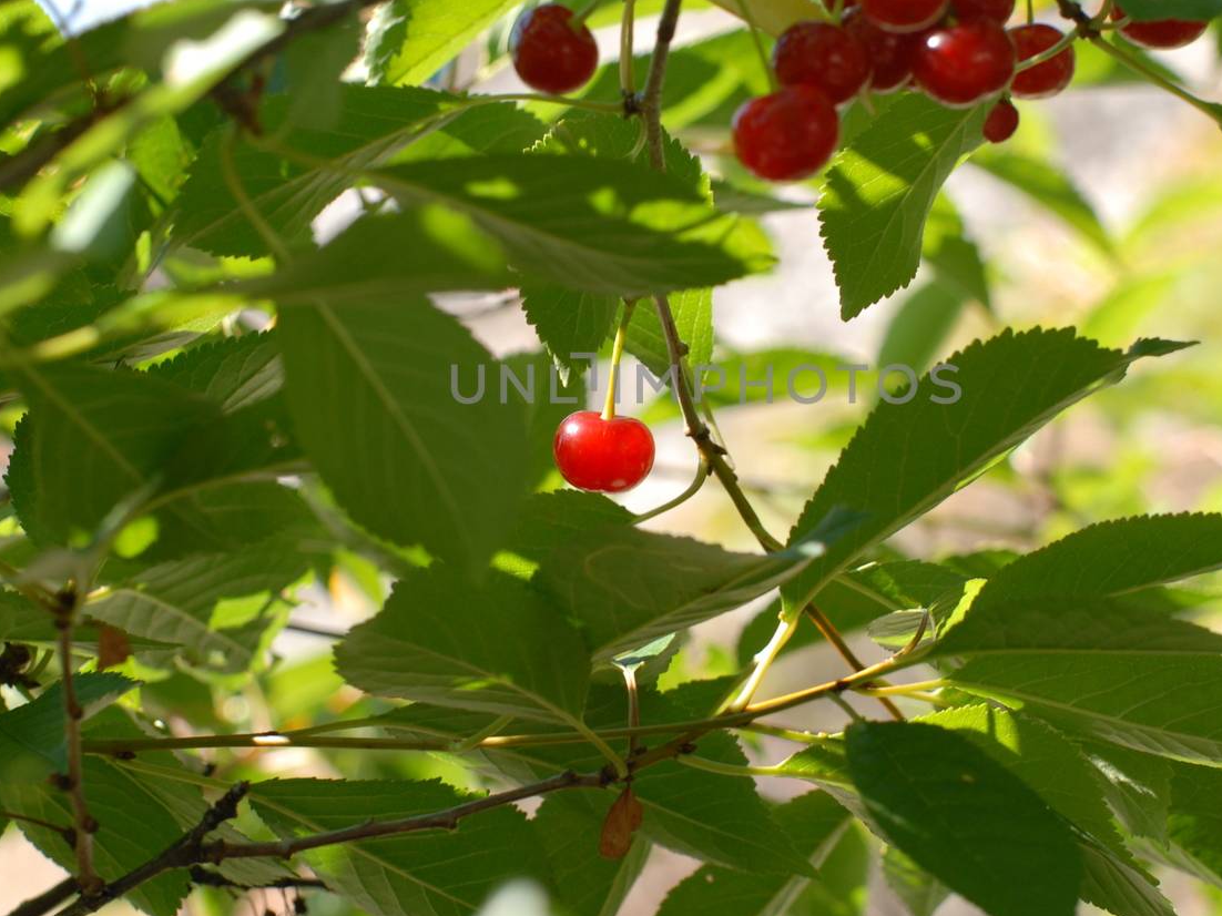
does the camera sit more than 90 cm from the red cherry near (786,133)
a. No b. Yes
a. No
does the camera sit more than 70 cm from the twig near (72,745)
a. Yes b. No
b. No
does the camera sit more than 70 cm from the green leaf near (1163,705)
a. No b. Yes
a. No
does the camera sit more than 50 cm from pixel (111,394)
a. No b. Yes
a. No
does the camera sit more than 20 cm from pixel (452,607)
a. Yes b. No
a. Yes
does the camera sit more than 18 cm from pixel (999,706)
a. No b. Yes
b. Yes
